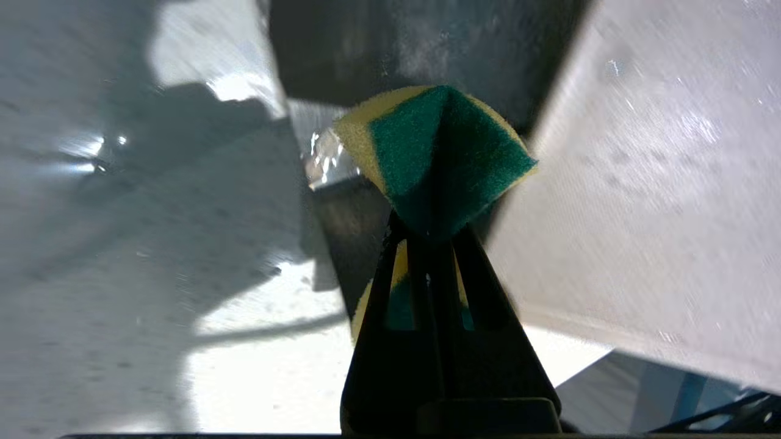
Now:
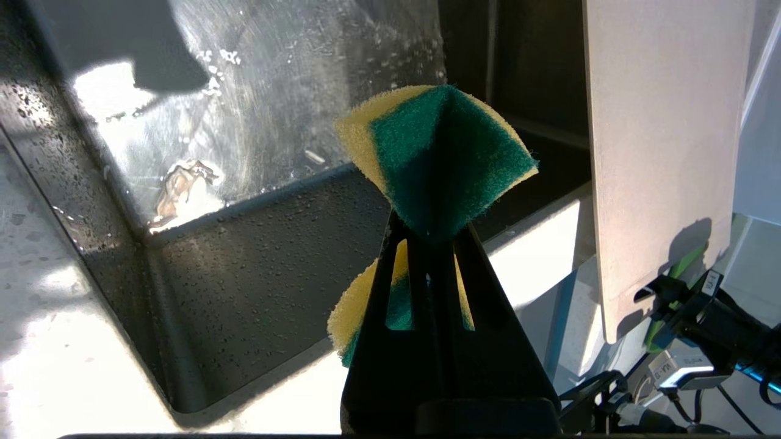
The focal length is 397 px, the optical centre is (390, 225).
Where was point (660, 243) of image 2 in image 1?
out of view
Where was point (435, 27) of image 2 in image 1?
out of view
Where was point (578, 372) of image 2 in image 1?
[736, 385]
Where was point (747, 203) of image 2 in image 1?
out of view
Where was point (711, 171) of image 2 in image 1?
out of view
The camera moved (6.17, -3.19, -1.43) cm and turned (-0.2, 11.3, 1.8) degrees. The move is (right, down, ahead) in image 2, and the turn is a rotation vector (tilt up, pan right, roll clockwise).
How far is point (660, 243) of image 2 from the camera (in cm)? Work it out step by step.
In image 1: out of view, so can't triangulate
Estimated depth ≈ 44.7 cm
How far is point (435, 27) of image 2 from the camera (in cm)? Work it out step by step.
In image 1: out of view, so can't triangulate
Estimated depth ≈ 48.2 cm
